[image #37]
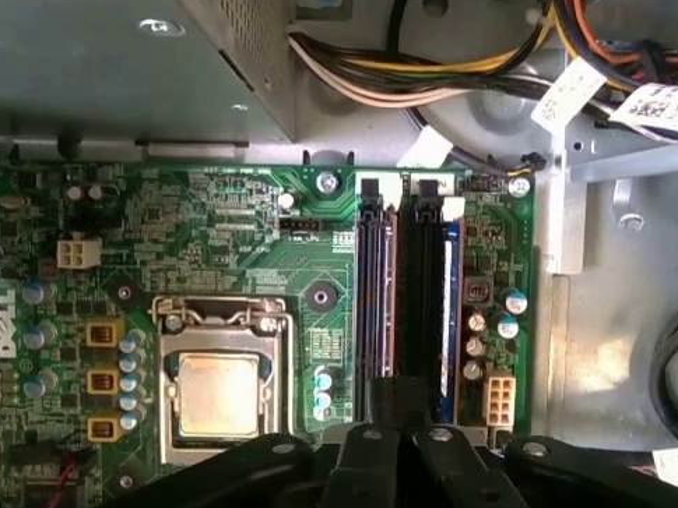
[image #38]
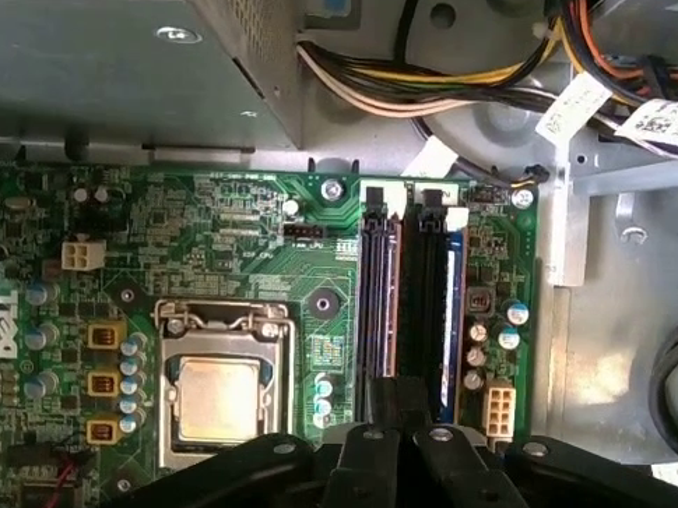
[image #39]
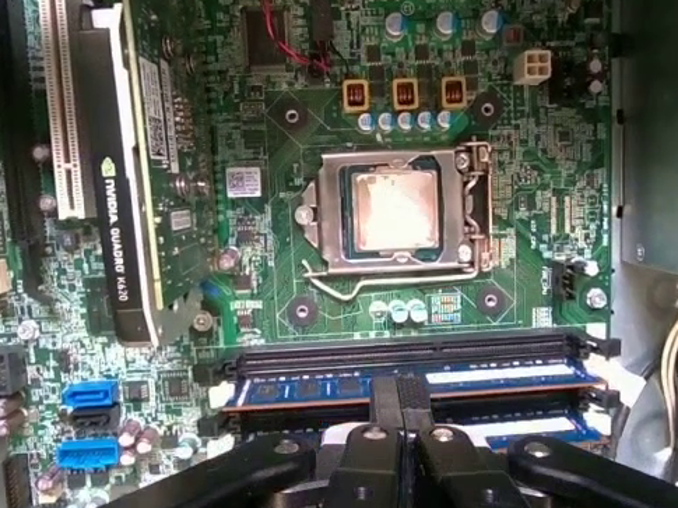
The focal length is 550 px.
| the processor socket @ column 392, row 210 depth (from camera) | 20.9 cm |
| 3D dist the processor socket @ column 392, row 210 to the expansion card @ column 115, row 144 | 10.4 cm |
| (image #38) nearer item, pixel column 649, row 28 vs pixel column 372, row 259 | pixel column 649, row 28 |
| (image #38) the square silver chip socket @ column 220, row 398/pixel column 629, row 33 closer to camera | pixel column 629, row 33 |
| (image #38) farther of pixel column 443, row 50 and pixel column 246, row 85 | pixel column 443, row 50 |
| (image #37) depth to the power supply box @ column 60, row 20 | 7.6 cm |
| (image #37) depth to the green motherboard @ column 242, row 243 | 21.0 cm |
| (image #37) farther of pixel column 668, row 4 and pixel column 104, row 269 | pixel column 104, row 269 |
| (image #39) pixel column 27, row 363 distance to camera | 21.7 cm |
